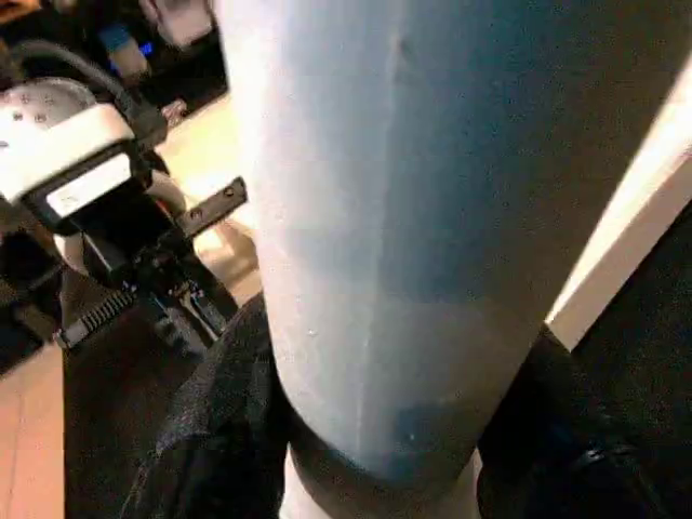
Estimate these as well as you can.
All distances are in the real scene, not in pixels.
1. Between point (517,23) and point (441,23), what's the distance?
6 mm
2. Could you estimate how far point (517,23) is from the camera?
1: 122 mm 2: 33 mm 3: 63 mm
2
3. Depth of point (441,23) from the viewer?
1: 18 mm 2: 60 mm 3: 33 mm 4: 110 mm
3
